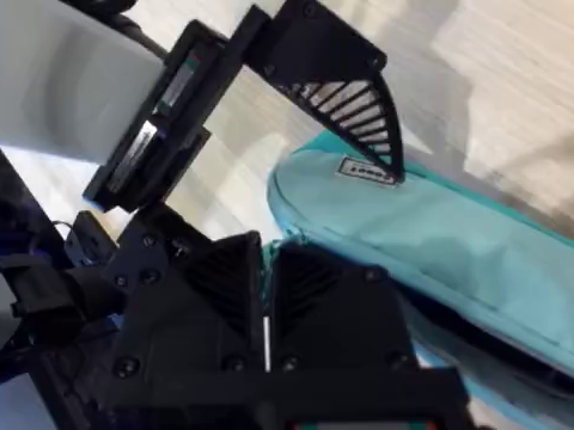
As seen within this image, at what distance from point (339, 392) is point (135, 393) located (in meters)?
0.05

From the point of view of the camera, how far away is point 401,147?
0.714ft

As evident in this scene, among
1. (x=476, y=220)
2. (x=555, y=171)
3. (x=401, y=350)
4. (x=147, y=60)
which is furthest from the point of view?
(x=555, y=171)

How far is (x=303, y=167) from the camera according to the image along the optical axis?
0.25 metres

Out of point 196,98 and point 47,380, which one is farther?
point 47,380

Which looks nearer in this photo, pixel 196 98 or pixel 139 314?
pixel 139 314

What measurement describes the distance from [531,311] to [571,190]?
0.12 meters

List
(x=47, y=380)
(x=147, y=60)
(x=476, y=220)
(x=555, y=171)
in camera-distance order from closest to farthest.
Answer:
(x=147, y=60) → (x=476, y=220) → (x=555, y=171) → (x=47, y=380)

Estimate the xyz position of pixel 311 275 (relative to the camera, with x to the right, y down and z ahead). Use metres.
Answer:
(0.008, 0.020, 0.150)

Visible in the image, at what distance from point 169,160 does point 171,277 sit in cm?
9.3

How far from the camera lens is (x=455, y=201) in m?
0.24

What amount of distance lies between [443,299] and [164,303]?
0.13 m

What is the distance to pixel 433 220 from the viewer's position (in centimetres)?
22.3

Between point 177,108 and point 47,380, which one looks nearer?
point 177,108

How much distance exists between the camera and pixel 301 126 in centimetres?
37.3

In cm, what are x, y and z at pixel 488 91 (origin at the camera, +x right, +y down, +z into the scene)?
(13.4, -8.3, 30.1)

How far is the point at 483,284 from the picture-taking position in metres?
0.21

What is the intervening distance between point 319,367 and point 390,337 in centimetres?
2.3

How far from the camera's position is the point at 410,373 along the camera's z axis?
10.6 centimetres

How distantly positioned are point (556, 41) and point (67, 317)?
0.46 meters

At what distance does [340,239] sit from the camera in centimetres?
21.9

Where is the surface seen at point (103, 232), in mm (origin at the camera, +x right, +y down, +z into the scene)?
(-224, 21, 520)

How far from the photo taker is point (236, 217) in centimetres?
41.9
